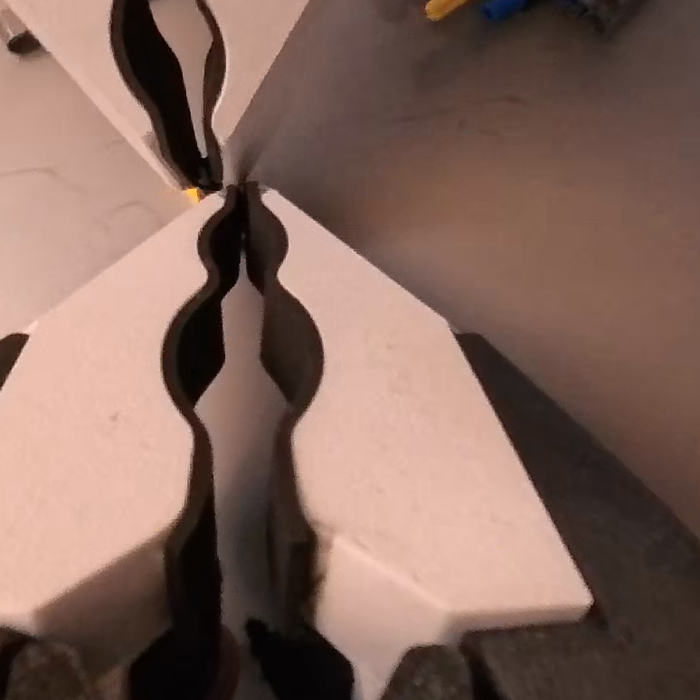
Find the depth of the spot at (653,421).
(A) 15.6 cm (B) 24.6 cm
A
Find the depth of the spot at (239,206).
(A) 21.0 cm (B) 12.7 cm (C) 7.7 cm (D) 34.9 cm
B
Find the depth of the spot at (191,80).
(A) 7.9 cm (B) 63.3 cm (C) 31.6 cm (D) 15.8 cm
D
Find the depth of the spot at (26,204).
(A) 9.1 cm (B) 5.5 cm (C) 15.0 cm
C
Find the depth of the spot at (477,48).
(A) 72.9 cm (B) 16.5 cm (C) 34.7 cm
B
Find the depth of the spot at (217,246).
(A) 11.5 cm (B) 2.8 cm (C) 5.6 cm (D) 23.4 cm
A
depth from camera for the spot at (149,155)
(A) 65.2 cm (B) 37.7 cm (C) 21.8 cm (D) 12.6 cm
D
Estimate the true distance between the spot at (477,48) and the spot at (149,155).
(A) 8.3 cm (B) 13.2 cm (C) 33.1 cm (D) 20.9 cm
A
